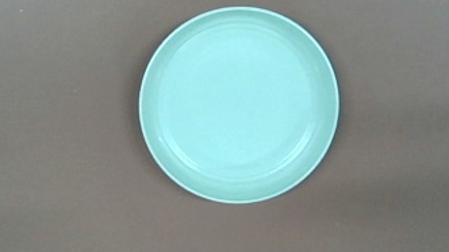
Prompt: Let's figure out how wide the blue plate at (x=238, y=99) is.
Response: Around 0.198 m, I'd say.

